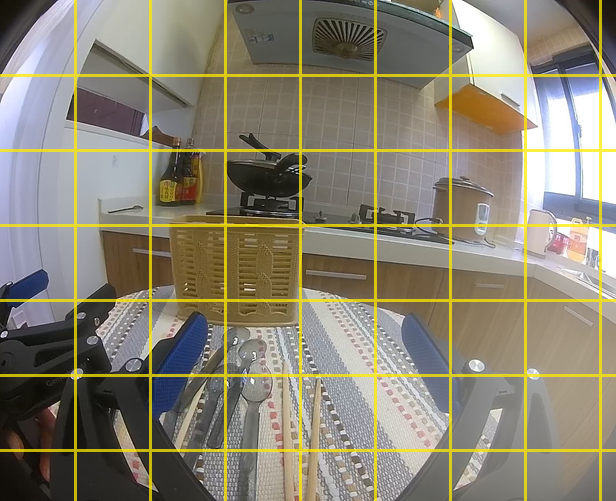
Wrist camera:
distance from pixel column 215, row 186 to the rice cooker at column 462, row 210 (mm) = 1107
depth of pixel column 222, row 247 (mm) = 288
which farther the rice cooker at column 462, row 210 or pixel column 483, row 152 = pixel column 483, row 152
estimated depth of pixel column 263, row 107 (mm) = 987
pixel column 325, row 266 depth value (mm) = 547
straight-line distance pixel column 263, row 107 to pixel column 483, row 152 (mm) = 1267
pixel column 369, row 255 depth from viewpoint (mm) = 535
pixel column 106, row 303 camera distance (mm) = 115
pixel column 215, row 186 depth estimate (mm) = 1070
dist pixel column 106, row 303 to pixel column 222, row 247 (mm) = 179
